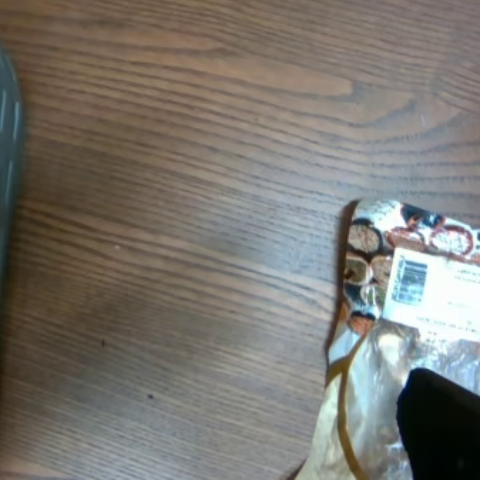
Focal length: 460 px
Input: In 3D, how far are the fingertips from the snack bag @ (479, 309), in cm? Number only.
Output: 21.8
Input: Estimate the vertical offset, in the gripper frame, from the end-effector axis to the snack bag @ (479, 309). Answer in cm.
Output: down 7.4
